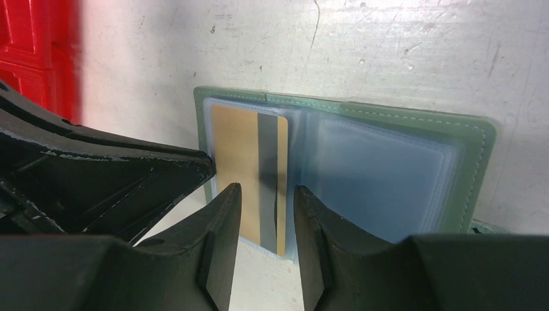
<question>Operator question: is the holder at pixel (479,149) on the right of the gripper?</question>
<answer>yep</answer>
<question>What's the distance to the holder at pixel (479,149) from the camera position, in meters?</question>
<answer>about 0.105 meters</answer>
